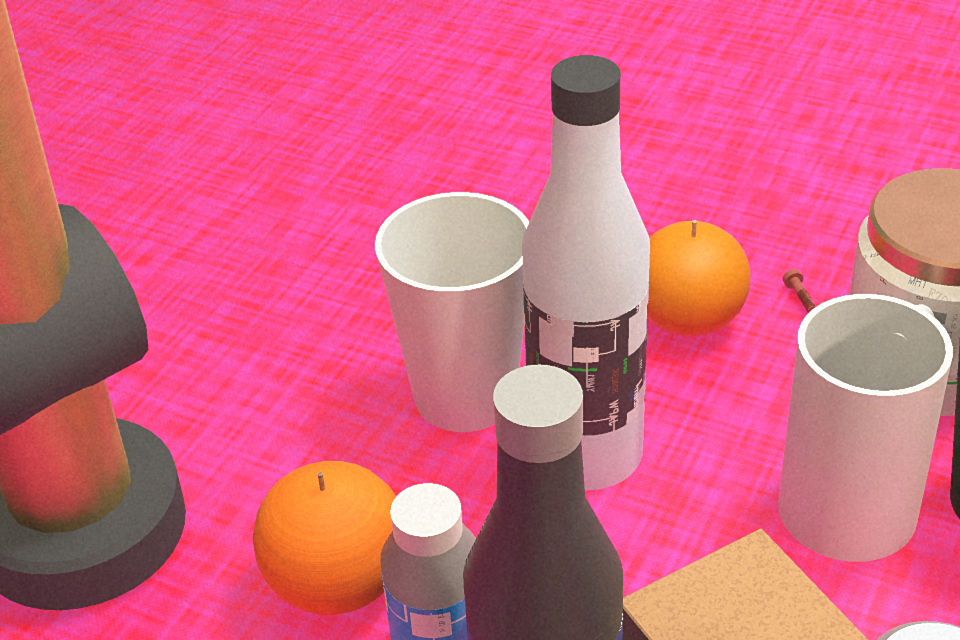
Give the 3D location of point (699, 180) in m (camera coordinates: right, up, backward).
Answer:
(0.140, 0.089, -0.993)

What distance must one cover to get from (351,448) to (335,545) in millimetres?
130

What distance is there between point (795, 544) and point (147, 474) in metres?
0.322

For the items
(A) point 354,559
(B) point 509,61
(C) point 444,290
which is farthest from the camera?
(B) point 509,61

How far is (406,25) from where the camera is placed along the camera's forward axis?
1.153 meters

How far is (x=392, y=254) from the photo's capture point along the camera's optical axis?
804 millimetres

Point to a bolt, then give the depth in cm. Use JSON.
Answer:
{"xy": [796, 284], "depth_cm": 90.0}

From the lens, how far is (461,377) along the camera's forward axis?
0.801 m

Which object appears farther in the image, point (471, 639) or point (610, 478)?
point (610, 478)

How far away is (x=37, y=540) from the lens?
0.743 metres

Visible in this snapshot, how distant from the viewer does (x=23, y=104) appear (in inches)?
24.20

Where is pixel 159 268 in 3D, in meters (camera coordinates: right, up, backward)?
(-0.196, 0.031, -0.951)

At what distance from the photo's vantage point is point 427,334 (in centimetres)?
78.1

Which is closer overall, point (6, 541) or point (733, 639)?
point (733, 639)

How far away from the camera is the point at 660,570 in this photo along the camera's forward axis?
0.757m

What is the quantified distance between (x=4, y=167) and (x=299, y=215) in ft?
1.239

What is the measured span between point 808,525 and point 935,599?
2.66 inches

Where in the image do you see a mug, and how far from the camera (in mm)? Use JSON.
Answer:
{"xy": [860, 432], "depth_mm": 699}

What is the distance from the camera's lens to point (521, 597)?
0.556m
